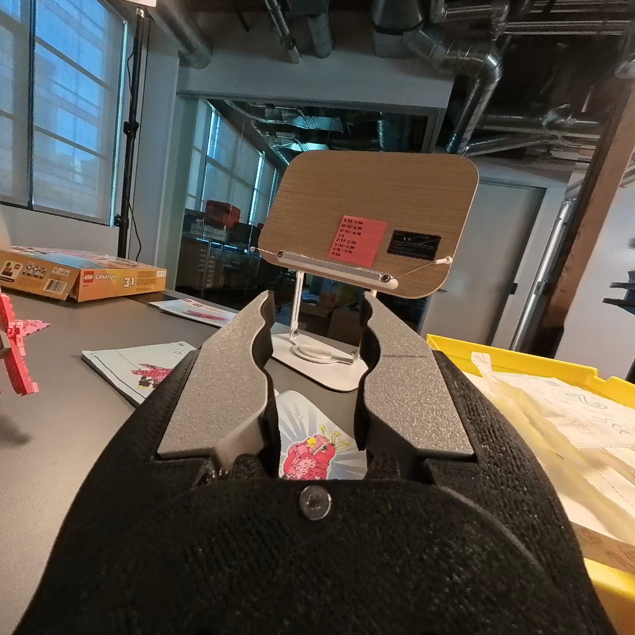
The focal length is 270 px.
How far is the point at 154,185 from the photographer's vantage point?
3125mm

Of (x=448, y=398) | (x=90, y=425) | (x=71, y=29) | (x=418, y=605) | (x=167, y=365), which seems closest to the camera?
(x=418, y=605)

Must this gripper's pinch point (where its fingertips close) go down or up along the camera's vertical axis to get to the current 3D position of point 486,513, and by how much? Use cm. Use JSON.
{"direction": "down", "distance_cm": 5.2}

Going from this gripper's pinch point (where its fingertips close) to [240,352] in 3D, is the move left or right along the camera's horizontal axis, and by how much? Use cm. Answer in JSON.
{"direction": "left", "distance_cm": 2.7}

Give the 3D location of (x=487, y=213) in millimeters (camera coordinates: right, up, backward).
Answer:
(2276, 1398, -3570)

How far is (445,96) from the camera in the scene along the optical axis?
7.698 ft

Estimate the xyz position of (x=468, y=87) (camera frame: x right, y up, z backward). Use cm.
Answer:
(142.9, 218.5, -252.7)

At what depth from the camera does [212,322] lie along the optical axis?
0.535 m

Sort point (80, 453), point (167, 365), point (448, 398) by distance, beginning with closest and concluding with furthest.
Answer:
point (448, 398), point (80, 453), point (167, 365)

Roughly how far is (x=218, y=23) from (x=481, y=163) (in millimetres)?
3386

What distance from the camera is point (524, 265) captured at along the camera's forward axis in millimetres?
3467

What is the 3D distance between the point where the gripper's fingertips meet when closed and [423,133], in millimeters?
4438

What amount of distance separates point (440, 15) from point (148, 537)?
10.246 ft

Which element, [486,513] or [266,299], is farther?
[266,299]

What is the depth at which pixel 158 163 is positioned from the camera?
3.079m

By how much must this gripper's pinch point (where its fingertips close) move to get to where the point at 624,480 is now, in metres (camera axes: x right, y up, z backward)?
(0.186, -0.112, -0.008)

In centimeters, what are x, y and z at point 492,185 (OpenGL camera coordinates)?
(230.9, 173.4, -350.5)

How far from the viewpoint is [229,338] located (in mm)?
99

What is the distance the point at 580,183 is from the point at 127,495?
4.924 m

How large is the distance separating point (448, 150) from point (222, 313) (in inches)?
140.42

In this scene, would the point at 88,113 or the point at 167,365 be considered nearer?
the point at 167,365

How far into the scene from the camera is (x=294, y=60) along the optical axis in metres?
2.612

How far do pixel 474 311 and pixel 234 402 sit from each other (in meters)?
4.314

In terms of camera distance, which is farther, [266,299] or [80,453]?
[80,453]

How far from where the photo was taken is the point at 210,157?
164.28 inches

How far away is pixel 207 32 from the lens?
285.0 cm

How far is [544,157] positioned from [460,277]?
1631 mm
